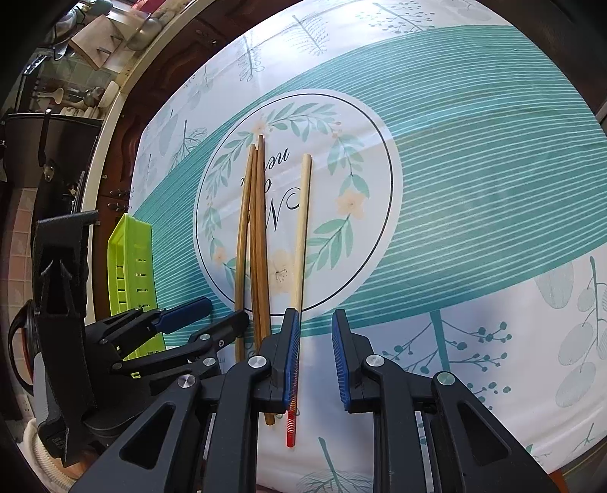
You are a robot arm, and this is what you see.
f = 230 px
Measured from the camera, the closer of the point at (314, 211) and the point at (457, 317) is the point at (457, 317).
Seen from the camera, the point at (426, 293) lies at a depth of 117mm.
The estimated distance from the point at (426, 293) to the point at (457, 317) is 23mm.
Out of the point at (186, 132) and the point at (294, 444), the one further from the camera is the point at (186, 132).
